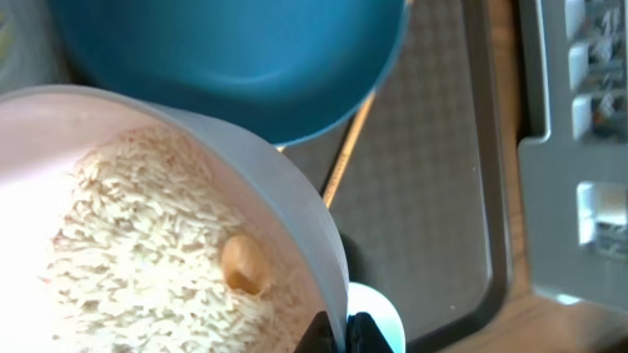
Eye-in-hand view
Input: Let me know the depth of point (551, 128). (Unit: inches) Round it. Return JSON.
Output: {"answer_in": 13}
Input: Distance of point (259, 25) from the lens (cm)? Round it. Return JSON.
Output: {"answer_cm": 28}
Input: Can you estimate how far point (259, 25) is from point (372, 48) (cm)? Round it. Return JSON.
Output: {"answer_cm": 8}
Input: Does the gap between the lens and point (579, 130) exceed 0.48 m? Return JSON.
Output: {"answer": false}
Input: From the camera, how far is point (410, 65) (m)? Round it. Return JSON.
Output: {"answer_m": 0.32}
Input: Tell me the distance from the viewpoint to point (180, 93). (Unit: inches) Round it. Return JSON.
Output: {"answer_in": 10}
